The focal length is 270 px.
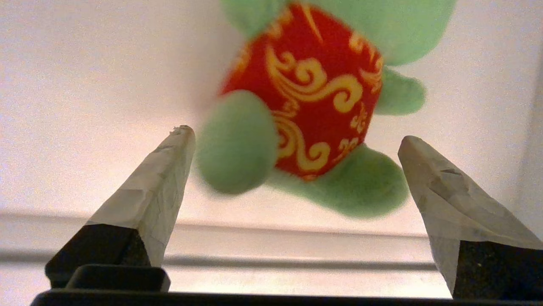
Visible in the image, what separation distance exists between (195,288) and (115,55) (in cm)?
15.5

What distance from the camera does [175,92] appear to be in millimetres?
166

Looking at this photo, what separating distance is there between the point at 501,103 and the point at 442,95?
0.060 meters

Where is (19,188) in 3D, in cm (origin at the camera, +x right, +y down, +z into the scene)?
(-14.1, 1.9, 15.2)

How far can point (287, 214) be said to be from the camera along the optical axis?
0.191 metres

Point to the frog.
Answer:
(306, 110)

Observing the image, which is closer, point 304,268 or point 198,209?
point 198,209

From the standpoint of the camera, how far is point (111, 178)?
0.162 metres

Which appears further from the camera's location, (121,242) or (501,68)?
(501,68)

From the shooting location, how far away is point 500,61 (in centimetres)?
22.1

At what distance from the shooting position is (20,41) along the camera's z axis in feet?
0.480

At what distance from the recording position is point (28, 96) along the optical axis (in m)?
0.149

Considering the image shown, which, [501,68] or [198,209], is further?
[501,68]

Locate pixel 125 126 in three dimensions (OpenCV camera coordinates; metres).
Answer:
(-0.087, -0.016, 0.161)

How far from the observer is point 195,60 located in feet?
0.550

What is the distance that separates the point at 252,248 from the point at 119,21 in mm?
164

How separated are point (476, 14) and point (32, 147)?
0.314 meters

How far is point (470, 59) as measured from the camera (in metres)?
0.214
